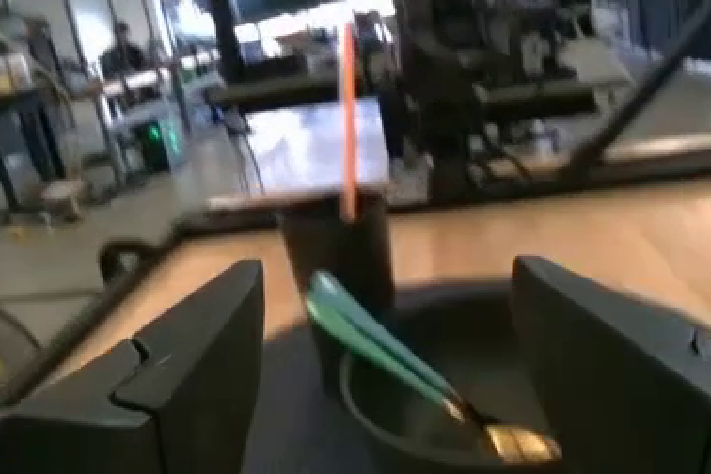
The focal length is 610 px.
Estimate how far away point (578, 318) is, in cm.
8.2
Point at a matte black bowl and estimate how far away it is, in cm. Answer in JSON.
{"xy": [441, 467], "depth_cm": 25.5}
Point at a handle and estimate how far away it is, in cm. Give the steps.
Location: (328, 318)
Opposite edges: (304, 301), (440, 405)
Size in pixels = √((440 - 304)² + (405 - 301)²) = 171 px
Real size ≈ 9.4 cm
Distance from the camera = focal length · real size / size in pixels = 610 · 9.4 / 171 = 33.5 cm
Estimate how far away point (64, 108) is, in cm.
474.9
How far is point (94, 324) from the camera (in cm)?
60.7
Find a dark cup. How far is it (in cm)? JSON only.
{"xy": [335, 247], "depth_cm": 43.5}
